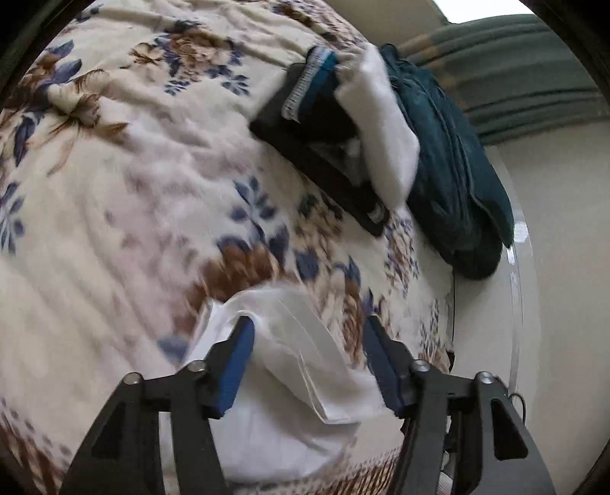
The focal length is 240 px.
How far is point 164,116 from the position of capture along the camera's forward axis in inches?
6.43

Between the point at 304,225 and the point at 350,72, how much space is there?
19.5 cm

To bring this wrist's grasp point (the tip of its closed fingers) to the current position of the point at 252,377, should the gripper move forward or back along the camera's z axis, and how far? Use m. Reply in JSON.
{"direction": "forward", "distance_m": 0.054}

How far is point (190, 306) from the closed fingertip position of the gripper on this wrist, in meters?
0.101

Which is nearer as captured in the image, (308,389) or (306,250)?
(308,389)

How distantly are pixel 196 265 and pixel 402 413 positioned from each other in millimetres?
176

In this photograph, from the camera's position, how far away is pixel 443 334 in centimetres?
65.9

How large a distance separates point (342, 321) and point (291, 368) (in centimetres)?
13.1

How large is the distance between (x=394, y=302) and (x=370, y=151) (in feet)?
0.921

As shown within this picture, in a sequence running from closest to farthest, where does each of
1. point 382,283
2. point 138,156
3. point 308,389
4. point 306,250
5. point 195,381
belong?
point 195,381 → point 138,156 → point 308,389 → point 306,250 → point 382,283

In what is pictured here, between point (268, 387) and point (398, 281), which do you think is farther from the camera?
point (398, 281)

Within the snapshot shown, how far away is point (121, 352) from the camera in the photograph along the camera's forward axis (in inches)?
4.68

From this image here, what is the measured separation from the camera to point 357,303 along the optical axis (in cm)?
33.7

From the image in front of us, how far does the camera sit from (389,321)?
0.394 meters

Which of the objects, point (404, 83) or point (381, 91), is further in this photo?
point (404, 83)

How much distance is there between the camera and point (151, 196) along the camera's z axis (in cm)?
15.6

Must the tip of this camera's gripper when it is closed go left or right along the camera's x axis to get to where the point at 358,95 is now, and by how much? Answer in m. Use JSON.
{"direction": "right", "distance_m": 0.054}

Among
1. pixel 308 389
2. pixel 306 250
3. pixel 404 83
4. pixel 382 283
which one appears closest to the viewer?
pixel 308 389

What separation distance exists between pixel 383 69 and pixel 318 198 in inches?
8.19

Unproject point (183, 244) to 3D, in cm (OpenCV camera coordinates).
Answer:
(-10.1, -1.0, 17.4)

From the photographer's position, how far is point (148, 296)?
0.476 ft

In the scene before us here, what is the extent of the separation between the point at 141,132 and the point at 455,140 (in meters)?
0.720

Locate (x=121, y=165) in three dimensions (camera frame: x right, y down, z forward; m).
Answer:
(-0.150, -0.074, 0.135)

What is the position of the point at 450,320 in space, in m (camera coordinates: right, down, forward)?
(0.542, 0.241, 0.749)

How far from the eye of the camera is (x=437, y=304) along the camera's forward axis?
62.5cm

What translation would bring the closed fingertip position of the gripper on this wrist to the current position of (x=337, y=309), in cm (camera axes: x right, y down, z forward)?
(4.0, 3.4, 17.0)

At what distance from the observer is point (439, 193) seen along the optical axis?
0.477 meters
